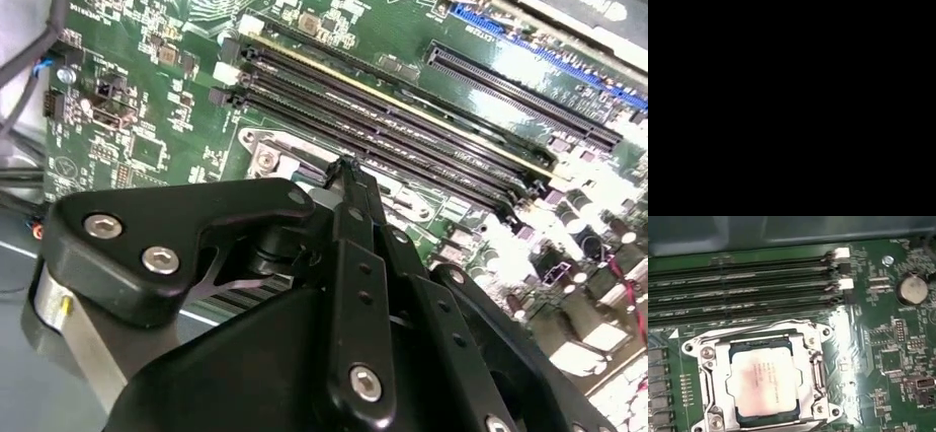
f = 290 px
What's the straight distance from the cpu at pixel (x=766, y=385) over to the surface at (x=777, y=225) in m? 0.100 metres
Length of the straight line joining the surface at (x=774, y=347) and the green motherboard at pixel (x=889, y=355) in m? Roughly 0.085 metres in a straight line.
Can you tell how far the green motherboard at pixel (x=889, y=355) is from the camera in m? The camera is 0.217 metres from the green motherboard at pixel (x=889, y=355).
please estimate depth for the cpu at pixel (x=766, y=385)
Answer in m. Estimated at 0.190 metres.
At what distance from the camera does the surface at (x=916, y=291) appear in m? 0.218 metres.
